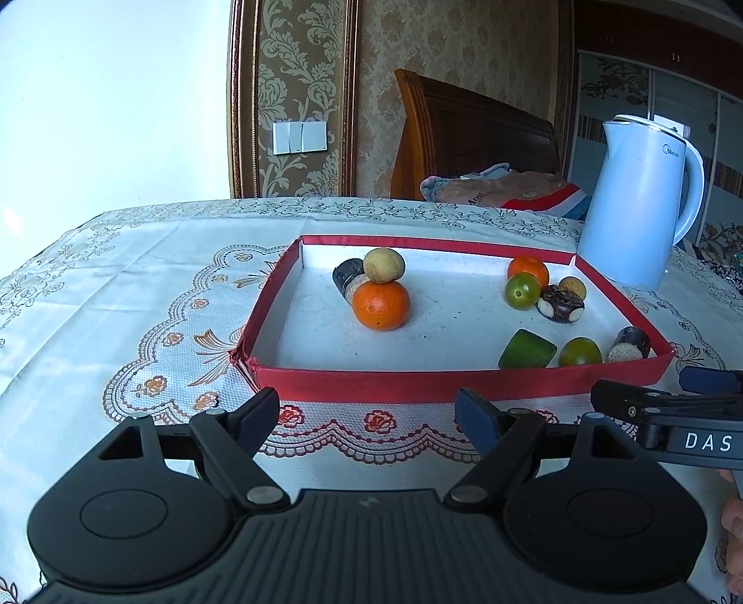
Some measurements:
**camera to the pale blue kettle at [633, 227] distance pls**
36 cm

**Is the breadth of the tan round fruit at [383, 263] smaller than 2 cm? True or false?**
false

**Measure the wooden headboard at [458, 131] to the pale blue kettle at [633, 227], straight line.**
110 cm

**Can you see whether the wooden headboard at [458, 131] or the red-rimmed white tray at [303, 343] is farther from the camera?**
the wooden headboard

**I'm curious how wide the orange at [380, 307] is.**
4 cm

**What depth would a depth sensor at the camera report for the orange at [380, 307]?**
25 cm

